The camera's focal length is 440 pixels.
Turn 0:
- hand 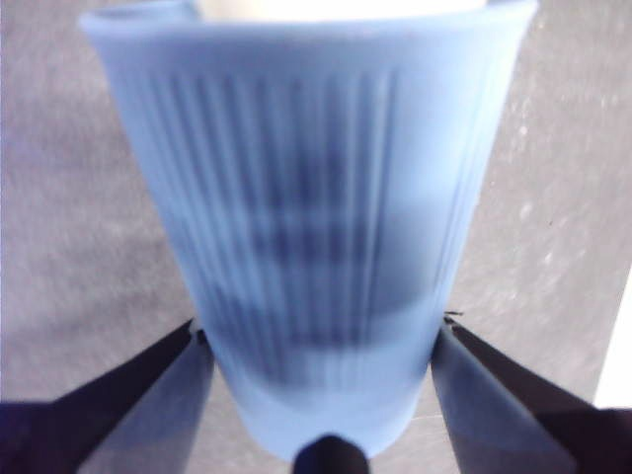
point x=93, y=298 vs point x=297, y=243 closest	point x=297, y=243
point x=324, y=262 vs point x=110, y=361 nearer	point x=324, y=262
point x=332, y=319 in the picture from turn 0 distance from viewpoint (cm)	8.1
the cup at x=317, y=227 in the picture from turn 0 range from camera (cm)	6.7
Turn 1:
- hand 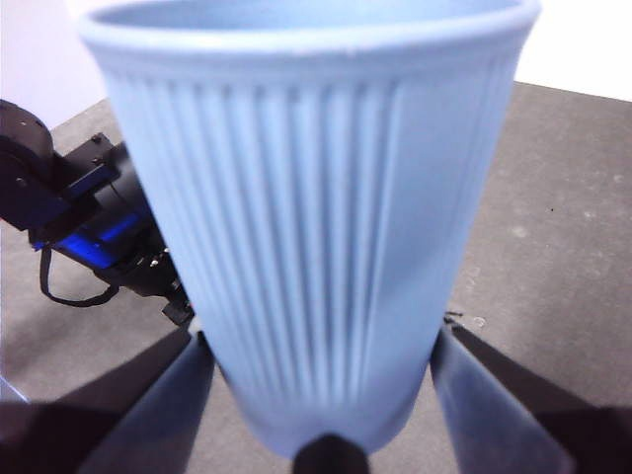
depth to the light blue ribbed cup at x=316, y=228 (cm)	6.5
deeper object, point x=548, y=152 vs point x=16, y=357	point x=548, y=152
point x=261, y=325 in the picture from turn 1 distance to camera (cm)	8.1
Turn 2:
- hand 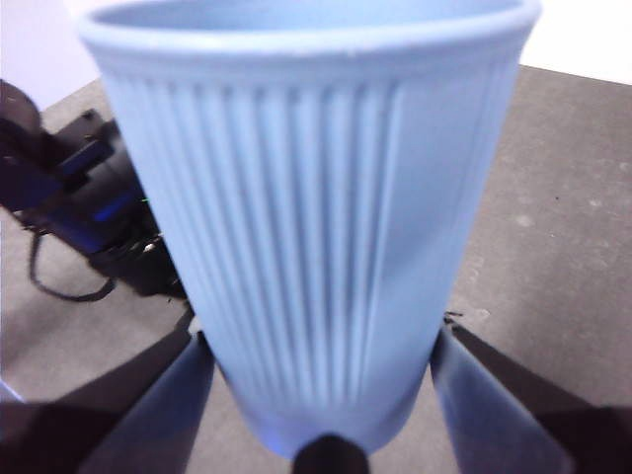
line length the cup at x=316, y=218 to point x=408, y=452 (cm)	35.5
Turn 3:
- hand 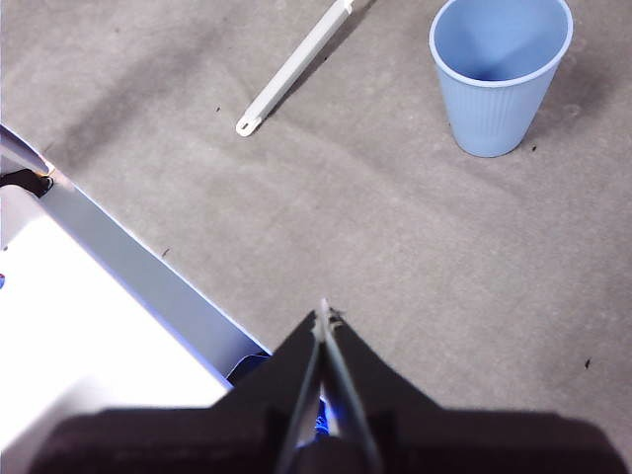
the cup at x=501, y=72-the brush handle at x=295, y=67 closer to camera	cup
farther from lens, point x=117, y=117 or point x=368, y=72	point x=117, y=117
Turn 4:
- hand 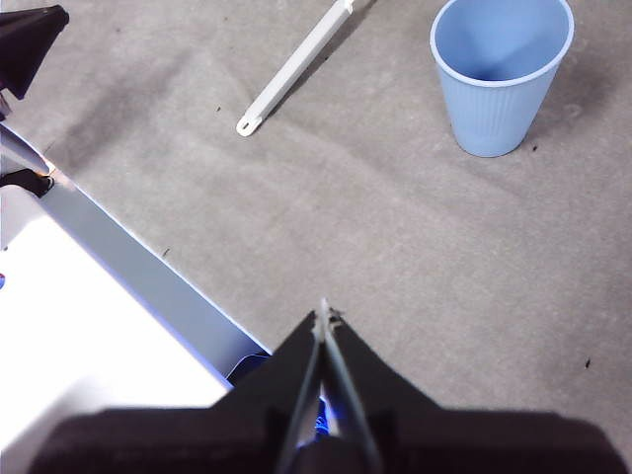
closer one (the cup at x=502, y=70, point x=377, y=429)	point x=377, y=429
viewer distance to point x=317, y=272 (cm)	36.8
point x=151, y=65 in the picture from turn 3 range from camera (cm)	50.6
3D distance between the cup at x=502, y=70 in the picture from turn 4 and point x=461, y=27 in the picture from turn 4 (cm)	5.4
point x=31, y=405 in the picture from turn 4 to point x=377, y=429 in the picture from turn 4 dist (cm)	43.4
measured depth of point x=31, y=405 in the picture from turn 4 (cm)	39.1
